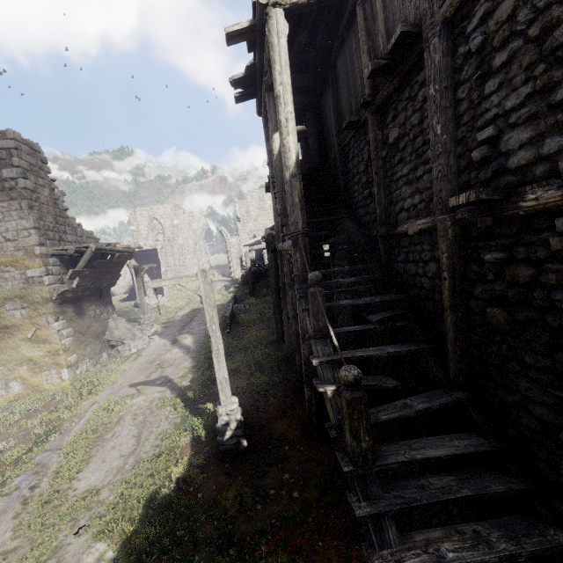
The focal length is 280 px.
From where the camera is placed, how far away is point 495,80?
335 cm

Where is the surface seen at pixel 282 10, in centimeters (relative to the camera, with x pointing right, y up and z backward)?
(3, 620, -645)

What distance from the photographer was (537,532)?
321 centimetres

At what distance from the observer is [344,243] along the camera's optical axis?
32.6 ft

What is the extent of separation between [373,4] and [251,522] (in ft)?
35.6

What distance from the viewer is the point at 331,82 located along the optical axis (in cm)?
884

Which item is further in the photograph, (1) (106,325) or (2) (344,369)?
(1) (106,325)

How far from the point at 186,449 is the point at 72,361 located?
29.8 feet

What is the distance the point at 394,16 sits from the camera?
535 cm

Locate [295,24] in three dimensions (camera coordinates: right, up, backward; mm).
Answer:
(361, 6816, -7457)

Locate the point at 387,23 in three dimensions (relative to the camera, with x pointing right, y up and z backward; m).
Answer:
(2.11, 5.15, -5.61)

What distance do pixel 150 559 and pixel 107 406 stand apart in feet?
21.9

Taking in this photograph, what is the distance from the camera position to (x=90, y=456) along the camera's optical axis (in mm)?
7715

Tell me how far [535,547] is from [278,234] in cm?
989

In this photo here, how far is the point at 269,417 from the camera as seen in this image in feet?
28.2

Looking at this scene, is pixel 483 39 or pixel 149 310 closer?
pixel 483 39

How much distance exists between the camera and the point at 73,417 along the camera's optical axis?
10.1 m

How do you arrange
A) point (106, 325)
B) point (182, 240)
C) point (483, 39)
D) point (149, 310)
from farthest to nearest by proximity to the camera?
1. point (182, 240)
2. point (149, 310)
3. point (106, 325)
4. point (483, 39)

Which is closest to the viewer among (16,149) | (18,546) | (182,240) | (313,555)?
(313,555)

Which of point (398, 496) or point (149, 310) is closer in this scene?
point (398, 496)

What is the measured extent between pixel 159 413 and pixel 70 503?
3.33 m

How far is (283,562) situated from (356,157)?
29.5 ft

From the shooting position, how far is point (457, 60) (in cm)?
394
